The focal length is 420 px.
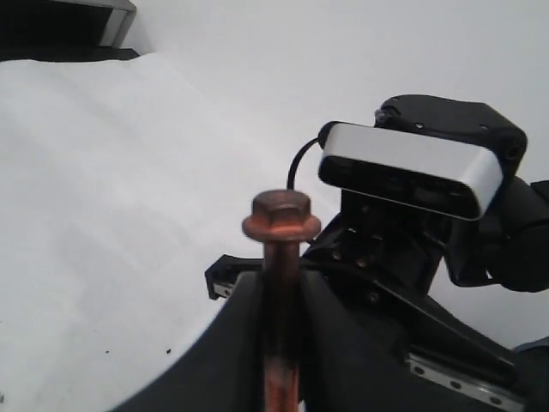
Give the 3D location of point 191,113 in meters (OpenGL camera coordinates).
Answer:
(-0.141, 0.125, -0.716)

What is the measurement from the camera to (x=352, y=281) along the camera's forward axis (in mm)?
197

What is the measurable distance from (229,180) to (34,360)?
373 millimetres

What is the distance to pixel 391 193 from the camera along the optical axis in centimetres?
19.2

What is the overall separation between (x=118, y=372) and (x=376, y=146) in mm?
254

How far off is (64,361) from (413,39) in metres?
0.601

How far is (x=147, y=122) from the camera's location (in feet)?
1.992

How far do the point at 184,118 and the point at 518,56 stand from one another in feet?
1.647

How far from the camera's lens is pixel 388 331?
0.185 m

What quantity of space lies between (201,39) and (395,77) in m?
0.341

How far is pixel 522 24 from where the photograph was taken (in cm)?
59.2

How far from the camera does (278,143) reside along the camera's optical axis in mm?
761

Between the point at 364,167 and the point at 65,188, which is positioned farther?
the point at 65,188

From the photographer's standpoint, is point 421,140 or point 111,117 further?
point 111,117

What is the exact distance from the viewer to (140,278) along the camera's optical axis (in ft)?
1.277

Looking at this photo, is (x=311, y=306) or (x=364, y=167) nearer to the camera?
(x=311, y=306)

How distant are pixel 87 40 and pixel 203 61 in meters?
0.192

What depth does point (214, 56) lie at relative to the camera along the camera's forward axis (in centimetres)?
75.1

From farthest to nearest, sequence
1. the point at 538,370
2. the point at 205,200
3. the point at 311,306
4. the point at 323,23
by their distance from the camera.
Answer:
the point at 323,23 → the point at 205,200 → the point at 538,370 → the point at 311,306

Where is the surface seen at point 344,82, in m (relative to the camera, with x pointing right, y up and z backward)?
(0.113, 0.171, -0.692)

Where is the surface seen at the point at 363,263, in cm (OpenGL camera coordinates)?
(4.2, -3.6, -19.9)

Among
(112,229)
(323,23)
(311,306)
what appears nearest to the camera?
(311,306)

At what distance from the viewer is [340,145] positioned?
195mm
